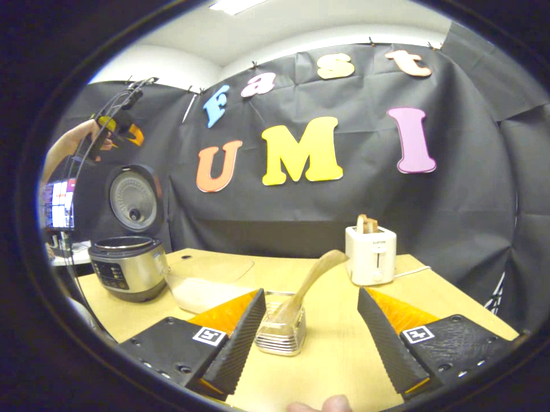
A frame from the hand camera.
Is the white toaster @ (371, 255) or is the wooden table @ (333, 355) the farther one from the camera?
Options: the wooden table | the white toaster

the white toaster

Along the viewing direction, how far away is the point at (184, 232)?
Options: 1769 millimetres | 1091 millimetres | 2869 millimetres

1091 millimetres

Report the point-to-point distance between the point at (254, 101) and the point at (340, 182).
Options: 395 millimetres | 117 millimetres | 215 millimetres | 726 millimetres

726 millimetres

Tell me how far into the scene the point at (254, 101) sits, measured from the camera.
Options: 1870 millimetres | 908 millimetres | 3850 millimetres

908 millimetres

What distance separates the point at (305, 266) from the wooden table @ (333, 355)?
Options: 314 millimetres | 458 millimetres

458 millimetres

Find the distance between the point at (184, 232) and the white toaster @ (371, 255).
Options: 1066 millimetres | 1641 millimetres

1066 millimetres

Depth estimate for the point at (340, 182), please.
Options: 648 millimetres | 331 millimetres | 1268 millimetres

648 millimetres

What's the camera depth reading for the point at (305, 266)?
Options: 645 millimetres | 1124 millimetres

645 millimetres

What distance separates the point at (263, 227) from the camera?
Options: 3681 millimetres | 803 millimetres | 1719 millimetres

803 millimetres

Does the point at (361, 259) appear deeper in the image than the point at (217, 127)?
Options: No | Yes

No

